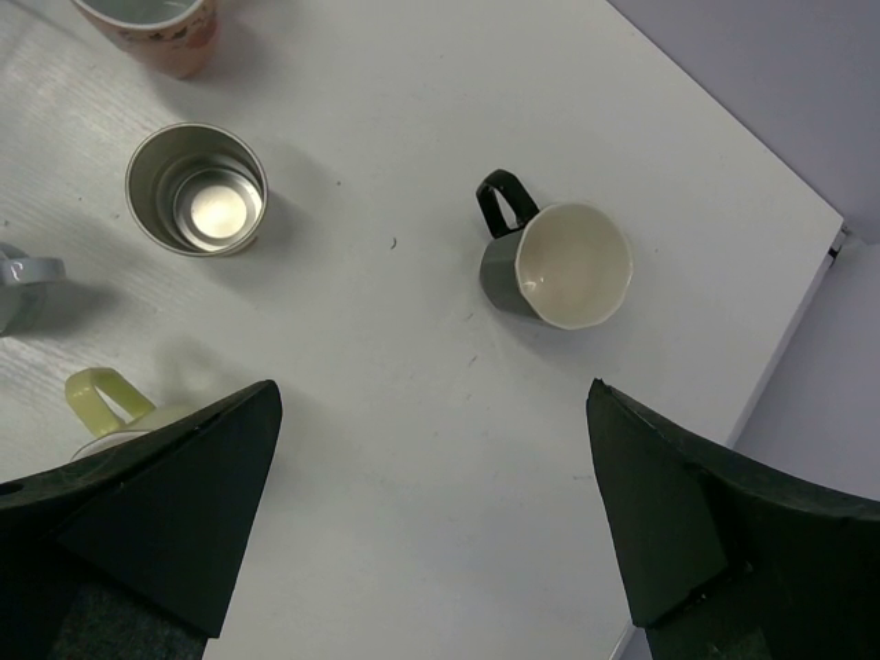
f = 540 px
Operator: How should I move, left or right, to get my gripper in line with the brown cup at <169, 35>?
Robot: left
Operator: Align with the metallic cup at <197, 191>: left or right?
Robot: left
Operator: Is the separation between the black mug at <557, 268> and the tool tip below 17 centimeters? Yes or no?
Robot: no
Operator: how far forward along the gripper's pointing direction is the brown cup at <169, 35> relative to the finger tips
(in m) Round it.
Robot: 0.23 meters
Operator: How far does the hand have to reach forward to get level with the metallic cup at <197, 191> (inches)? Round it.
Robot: 9 inches
